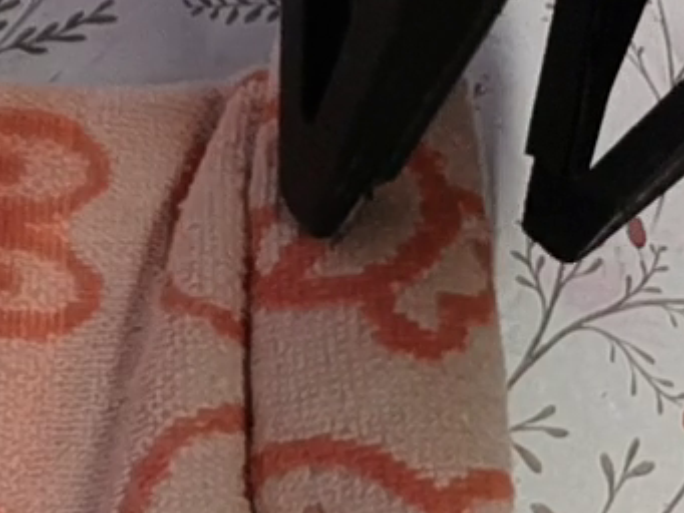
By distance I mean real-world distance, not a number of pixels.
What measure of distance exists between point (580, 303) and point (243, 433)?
0.078 metres

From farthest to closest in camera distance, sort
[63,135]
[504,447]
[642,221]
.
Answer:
[642,221] → [63,135] → [504,447]

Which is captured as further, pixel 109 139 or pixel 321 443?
pixel 109 139

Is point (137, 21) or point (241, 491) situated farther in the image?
point (137, 21)

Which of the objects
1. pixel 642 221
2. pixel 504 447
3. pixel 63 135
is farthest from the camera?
pixel 642 221

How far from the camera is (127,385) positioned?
10.2 cm

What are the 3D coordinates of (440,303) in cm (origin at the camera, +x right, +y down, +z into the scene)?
(1.3, 0.6, 9.2)

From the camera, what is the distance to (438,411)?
8.4 centimetres

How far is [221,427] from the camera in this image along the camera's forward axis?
0.093 metres

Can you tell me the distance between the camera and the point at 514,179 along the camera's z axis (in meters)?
0.146

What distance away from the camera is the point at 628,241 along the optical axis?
0.474 feet

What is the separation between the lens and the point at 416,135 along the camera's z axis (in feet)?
0.268

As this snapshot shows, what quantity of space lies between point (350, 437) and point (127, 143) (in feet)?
0.225

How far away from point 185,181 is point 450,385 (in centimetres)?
6.1

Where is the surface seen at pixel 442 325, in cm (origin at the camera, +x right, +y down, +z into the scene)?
(1.3, 0.9, 9.0)

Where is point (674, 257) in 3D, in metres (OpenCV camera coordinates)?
(0.076, -0.001, 0.145)

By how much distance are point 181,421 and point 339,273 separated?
0.030 meters

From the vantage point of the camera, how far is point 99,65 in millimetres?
145

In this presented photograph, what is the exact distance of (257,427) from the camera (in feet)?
0.305

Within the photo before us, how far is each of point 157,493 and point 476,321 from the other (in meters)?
0.050

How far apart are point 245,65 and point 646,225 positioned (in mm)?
98

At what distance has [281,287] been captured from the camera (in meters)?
0.096

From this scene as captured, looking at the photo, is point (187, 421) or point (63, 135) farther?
point (63, 135)
